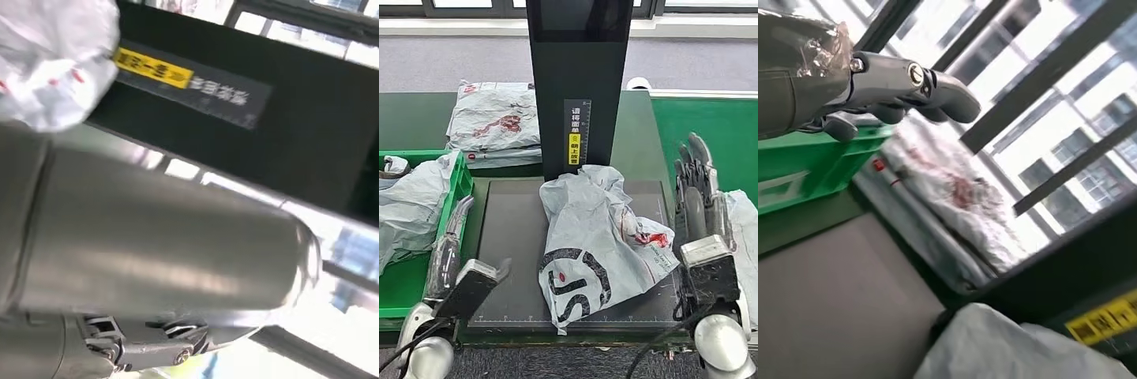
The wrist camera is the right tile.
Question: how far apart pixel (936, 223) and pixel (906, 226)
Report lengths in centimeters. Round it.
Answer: 5 cm

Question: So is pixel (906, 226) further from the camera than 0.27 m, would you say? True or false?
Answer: True

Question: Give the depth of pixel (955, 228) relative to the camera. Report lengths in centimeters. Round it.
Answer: 50 cm

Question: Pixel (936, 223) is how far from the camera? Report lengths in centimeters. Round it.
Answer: 49 cm

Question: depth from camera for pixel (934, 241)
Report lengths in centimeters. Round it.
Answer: 50 cm

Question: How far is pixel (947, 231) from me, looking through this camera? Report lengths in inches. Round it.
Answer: 20 in

